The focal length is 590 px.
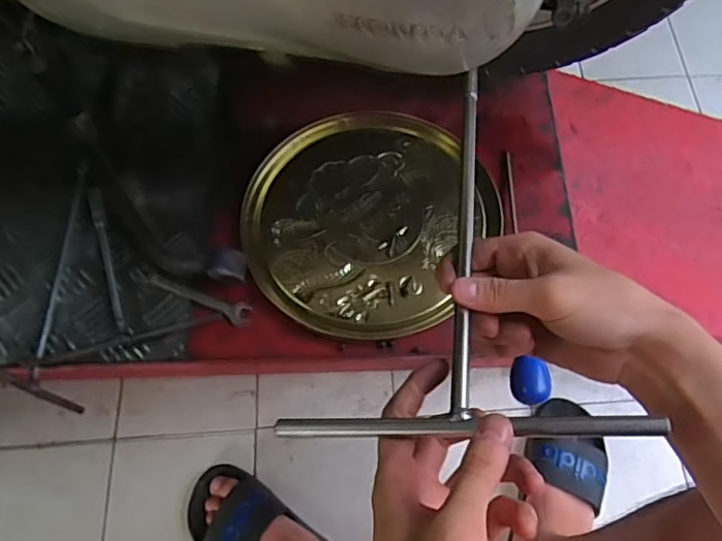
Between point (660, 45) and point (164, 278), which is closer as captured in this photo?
point (164, 278)

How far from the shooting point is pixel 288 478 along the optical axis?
0.839 m

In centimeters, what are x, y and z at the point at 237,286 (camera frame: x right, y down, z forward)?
(-12.1, 1.6, 59.4)

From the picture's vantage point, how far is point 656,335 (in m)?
0.307

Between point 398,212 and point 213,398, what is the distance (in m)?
0.445

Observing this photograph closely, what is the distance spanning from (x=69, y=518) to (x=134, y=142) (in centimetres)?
52.6

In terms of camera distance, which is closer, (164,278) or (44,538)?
(164,278)

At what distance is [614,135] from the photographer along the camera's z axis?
35.48 inches

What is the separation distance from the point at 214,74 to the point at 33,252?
28.5 centimetres

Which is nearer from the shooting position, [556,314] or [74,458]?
[556,314]

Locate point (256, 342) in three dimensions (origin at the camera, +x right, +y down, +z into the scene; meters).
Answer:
(-0.100, 0.069, 0.581)

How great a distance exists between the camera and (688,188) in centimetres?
92.6

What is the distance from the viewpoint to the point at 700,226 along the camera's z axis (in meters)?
0.900

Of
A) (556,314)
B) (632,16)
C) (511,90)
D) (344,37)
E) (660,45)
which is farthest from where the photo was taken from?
(660,45)

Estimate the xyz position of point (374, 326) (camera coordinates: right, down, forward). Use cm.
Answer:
(1.3, 5.4, 56.8)

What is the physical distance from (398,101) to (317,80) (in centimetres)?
9.8

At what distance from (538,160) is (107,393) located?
27.40 inches

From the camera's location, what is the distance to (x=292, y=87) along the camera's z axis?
69.4 cm

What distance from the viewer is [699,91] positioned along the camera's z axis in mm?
1079

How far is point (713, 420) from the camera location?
29.4cm

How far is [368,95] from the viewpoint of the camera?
689mm

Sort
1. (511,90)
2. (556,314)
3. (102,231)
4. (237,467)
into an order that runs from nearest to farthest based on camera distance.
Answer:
1. (556,314)
2. (102,231)
3. (511,90)
4. (237,467)

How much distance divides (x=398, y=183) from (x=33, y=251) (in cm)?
38.2
